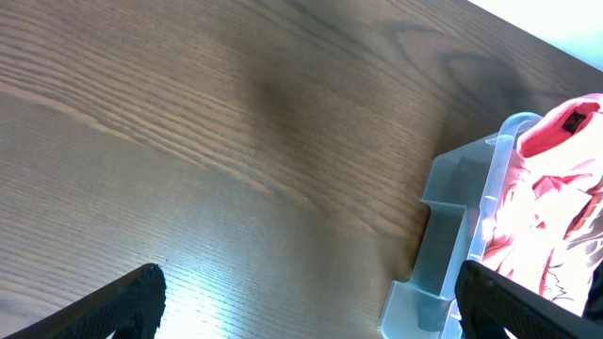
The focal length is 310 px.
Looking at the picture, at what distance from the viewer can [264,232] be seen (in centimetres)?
35.0

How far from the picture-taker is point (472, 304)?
81 mm

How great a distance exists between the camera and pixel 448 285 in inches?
10.58

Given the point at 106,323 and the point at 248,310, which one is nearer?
the point at 106,323

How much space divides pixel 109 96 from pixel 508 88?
513 mm

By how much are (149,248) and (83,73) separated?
0.659 ft

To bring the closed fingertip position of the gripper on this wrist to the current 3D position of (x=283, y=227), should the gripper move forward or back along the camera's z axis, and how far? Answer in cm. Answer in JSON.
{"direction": "forward", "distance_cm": 25.9}

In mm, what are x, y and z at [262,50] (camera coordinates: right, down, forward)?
(-49, -144, 367)

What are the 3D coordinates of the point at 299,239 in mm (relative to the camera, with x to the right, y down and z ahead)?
(-5, 81, 356)

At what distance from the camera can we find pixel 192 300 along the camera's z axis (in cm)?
32.9

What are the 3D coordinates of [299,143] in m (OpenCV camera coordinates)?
(-0.005, -0.032, 0.366)

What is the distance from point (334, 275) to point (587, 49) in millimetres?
489

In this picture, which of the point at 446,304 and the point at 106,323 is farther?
the point at 446,304

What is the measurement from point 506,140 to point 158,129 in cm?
34.6

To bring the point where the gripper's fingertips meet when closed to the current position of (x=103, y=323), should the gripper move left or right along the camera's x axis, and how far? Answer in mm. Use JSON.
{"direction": "left", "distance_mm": 46}

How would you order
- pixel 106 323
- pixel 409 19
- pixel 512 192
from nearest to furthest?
pixel 106 323
pixel 512 192
pixel 409 19

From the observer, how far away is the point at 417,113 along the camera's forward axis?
1.311 ft

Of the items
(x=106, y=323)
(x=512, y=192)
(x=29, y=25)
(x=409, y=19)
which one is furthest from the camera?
(x=409, y=19)

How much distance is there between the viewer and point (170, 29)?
34.8 centimetres

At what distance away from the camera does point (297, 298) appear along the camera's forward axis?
1.150 feet

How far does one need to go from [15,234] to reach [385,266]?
399 mm

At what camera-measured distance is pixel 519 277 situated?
26.2 cm

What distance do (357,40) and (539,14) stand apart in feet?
0.859

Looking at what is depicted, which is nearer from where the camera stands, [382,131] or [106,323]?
[106,323]

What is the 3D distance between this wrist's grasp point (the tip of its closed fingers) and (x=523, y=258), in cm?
25.6

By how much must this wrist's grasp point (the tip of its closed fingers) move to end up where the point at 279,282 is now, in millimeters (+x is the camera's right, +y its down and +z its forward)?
(-26, 94, 253)

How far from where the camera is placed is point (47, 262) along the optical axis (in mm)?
306
